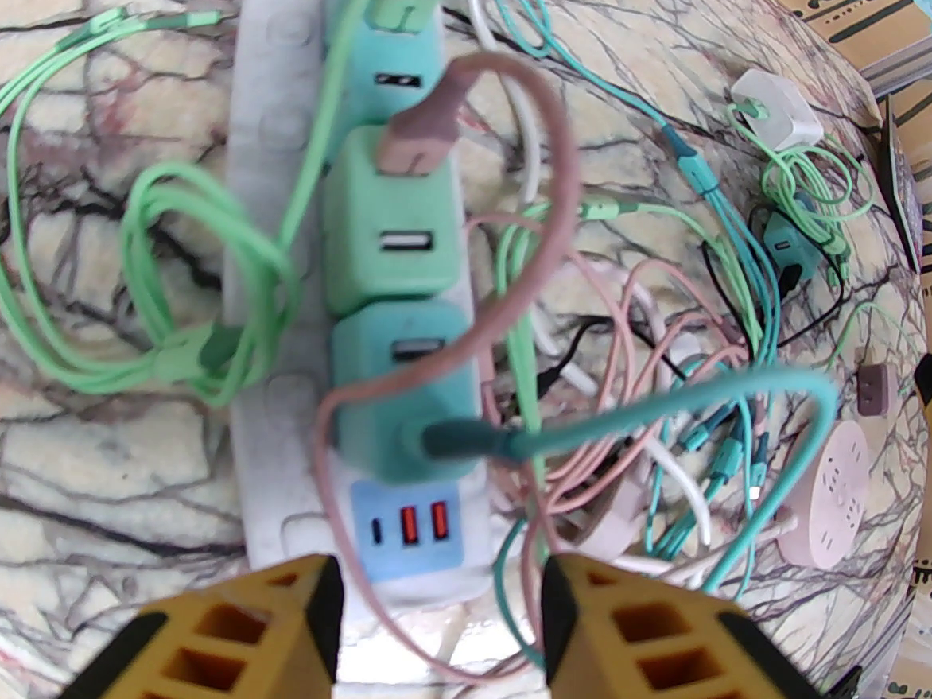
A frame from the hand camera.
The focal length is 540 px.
> Along the approach vector, what's the offset from the TCP to the green plug?
70 mm or so.
> What translation, sideways and vertical only, points the jaws at the green plug?
The offset is 7 mm left and 38 mm up.
